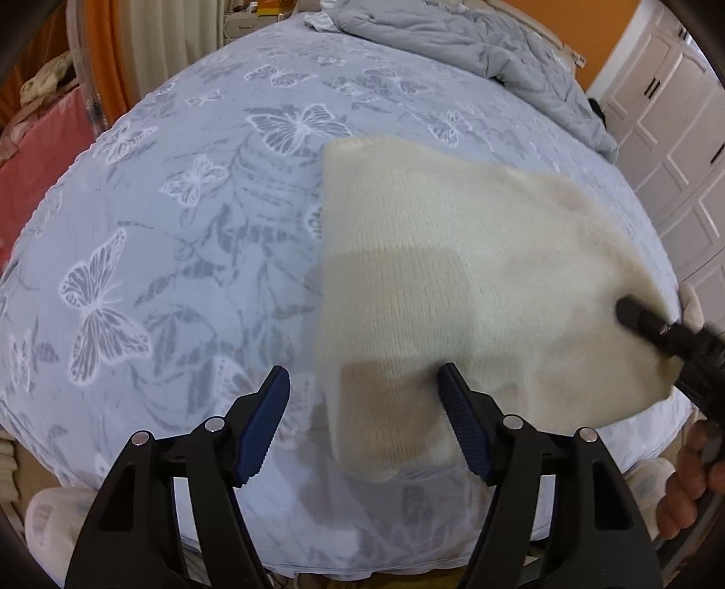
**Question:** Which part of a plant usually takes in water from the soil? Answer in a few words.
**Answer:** The roots.

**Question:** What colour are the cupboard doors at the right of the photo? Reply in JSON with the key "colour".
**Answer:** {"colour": "white"}

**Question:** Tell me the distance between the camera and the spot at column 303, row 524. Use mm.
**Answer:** 131 millimeters

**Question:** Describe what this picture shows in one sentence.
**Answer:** A cream piece of fabric is being handled with black grippers over a bed covered in a pale blue-grey sheet with a butterfly and leaf print.

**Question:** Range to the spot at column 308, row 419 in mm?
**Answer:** 163 millimeters

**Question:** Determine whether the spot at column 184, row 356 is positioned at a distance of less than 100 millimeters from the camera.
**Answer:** no

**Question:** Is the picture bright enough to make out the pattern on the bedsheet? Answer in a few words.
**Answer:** Yes, it's clearly visible.

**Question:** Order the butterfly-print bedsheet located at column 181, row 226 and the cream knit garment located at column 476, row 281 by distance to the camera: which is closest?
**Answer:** the cream knit garment

